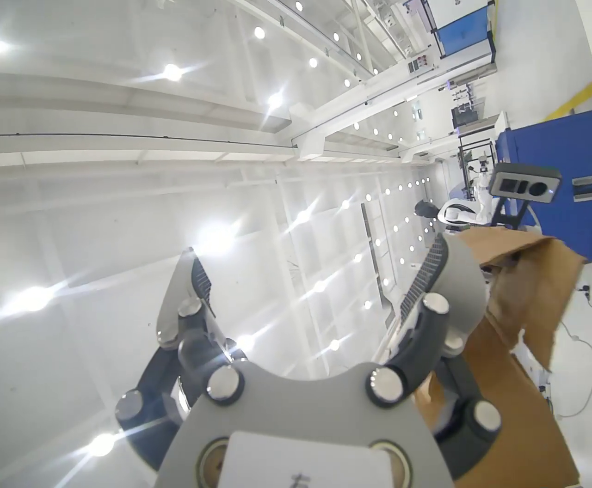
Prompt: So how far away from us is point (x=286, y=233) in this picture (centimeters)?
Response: 490.9

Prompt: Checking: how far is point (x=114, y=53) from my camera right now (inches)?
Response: 106.7

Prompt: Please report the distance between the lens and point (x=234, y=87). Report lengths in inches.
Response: 151.6

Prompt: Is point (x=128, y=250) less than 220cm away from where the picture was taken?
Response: no

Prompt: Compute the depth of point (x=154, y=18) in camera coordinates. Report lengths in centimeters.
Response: 295.4

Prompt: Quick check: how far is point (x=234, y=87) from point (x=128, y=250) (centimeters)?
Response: 329.9

